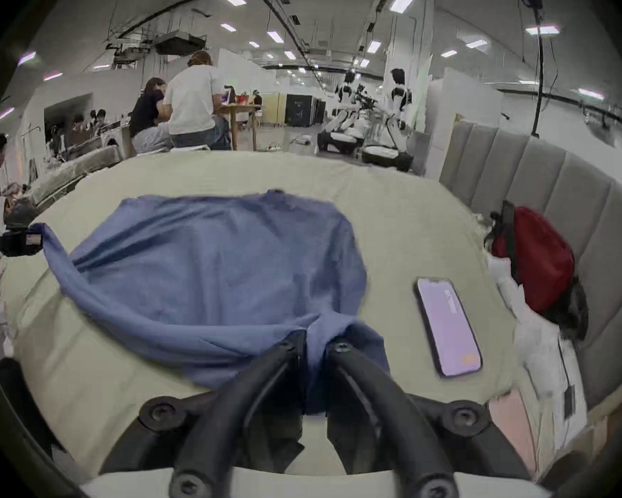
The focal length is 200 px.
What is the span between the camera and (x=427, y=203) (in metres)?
0.570

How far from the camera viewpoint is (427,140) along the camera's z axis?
2.385 metres

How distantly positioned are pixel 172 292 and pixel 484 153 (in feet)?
3.106

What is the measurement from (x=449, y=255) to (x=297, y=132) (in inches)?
233.57

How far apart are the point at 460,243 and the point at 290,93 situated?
7674mm

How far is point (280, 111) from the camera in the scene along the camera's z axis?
6.039 meters

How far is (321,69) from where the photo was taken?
5.133 meters

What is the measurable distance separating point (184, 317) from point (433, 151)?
313.1cm

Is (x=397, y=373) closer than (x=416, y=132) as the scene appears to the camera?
Yes

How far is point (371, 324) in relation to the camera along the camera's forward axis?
235mm

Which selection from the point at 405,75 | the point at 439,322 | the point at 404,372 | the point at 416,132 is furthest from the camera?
the point at 416,132

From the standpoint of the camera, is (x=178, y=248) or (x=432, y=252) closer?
(x=178, y=248)

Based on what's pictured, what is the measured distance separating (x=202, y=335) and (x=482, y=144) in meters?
0.934

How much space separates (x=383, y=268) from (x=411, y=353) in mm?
150

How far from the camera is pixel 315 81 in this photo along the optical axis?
17.867 ft

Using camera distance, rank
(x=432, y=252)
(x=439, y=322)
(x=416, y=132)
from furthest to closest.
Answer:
(x=416, y=132) → (x=432, y=252) → (x=439, y=322)

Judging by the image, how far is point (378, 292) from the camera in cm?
27.7

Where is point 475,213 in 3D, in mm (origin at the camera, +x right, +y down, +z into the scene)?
(594, -126, 566)

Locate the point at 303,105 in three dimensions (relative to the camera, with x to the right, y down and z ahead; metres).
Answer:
(-0.329, -5.055, 5.976)

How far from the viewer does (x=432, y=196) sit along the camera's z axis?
635mm

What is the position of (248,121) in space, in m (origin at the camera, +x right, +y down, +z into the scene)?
(-2.031, -4.034, 5.443)

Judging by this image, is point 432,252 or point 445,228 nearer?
point 432,252

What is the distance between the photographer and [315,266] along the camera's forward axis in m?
0.285
